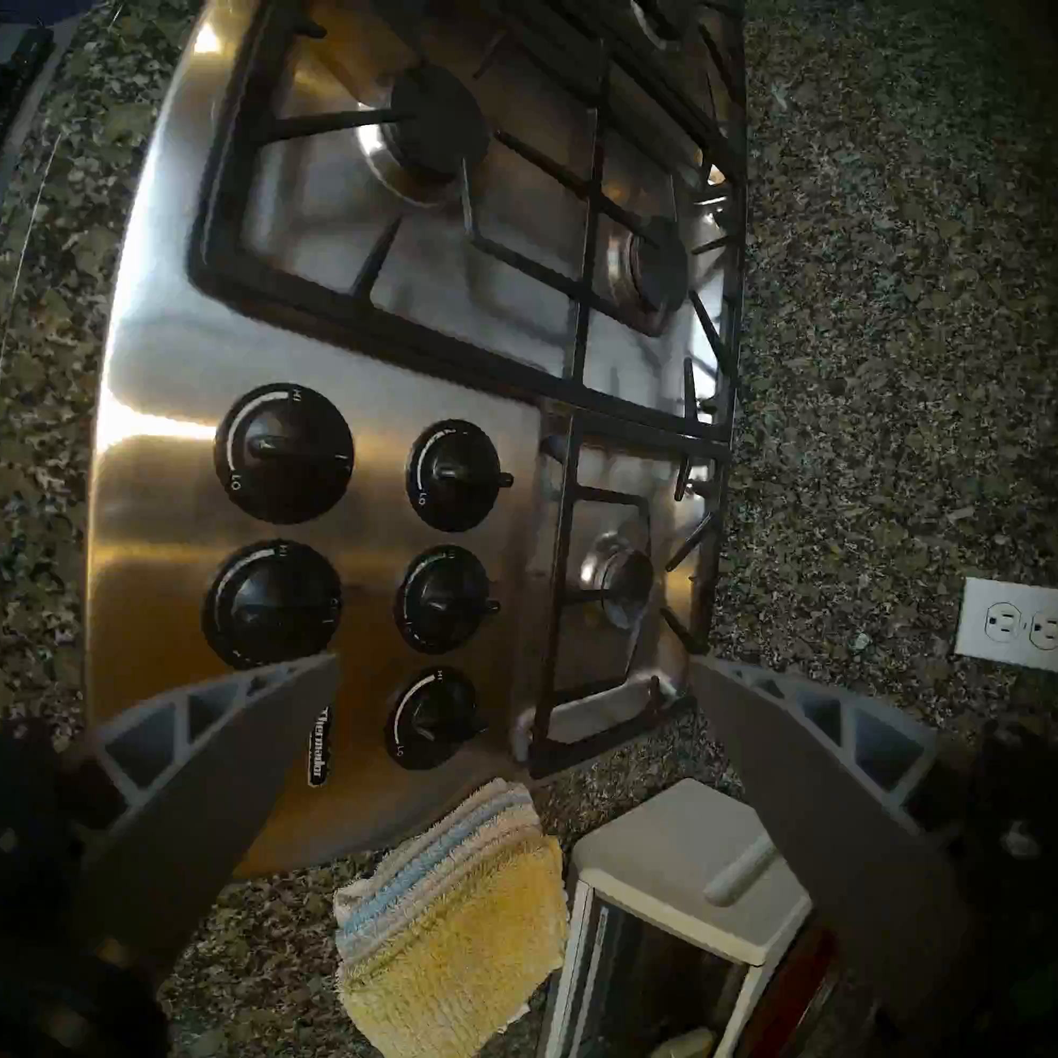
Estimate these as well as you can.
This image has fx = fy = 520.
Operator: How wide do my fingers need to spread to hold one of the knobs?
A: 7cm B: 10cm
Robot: A
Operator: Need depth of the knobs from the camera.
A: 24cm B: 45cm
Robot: A
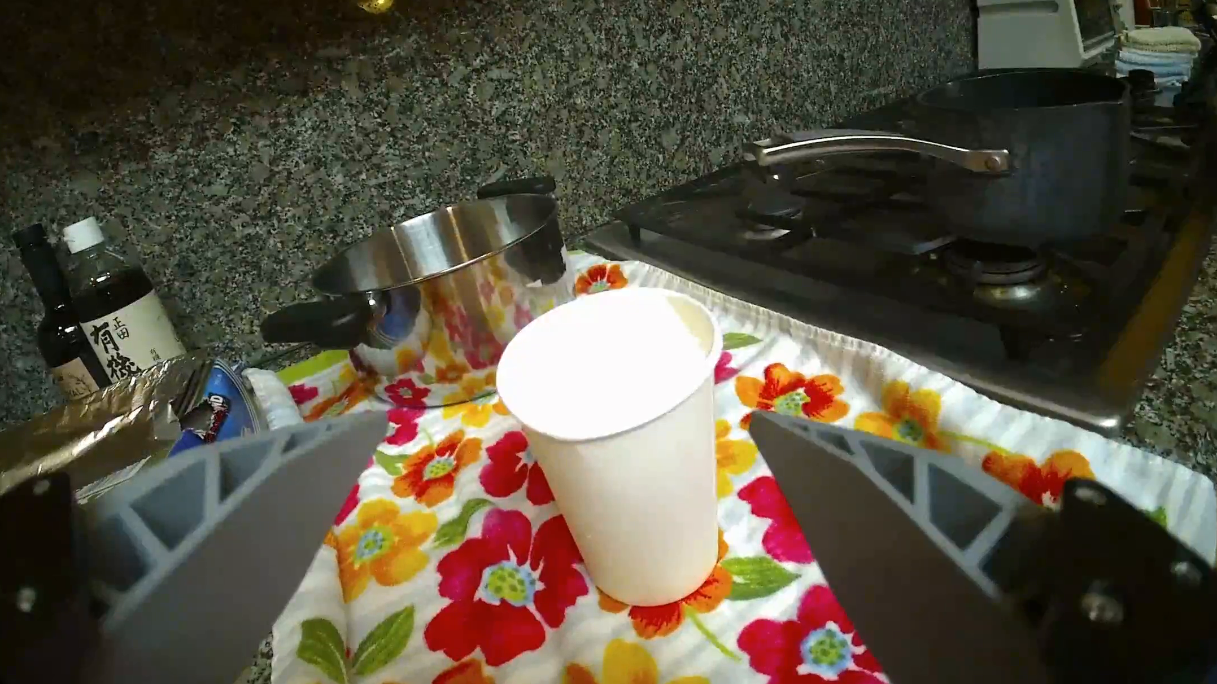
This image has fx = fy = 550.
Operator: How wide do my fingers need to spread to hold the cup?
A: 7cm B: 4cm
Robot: A
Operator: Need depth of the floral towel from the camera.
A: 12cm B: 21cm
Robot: B
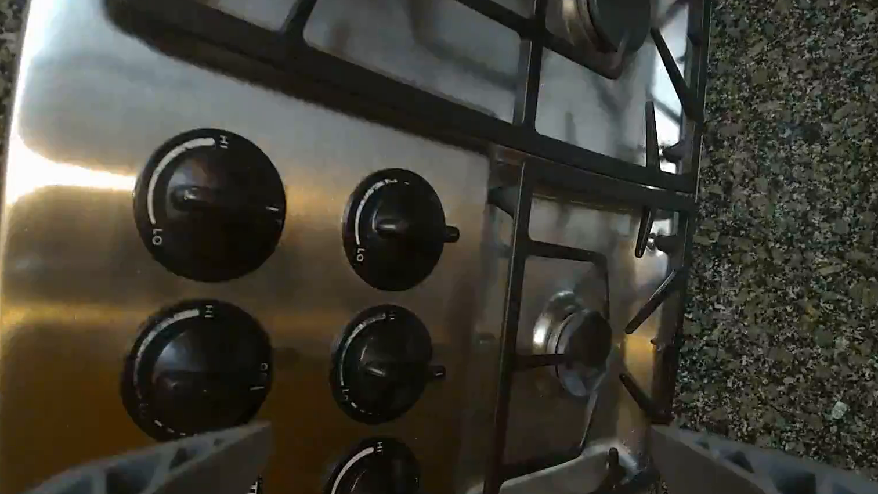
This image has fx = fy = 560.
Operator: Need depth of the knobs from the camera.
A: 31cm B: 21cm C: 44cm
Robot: A
